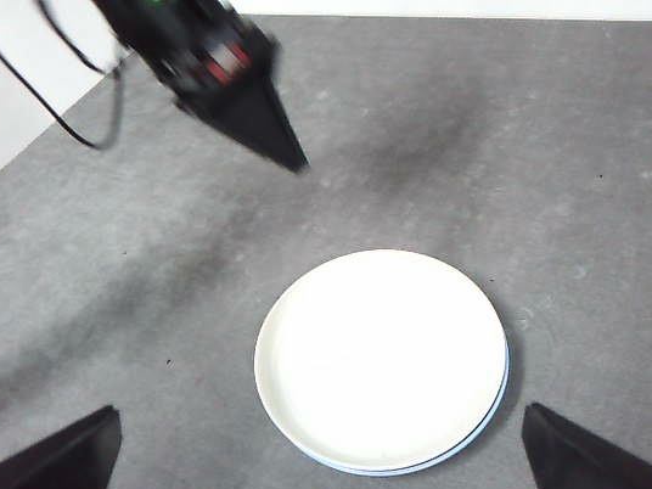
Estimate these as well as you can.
Pushing the thin blue crescent from its right side in the image, would it travel toward the middle or the edge of the photo? -> the middle
Would the NumPy slice img[:, img.shape[1] // 2:] include the thin blue crescent? -> yes
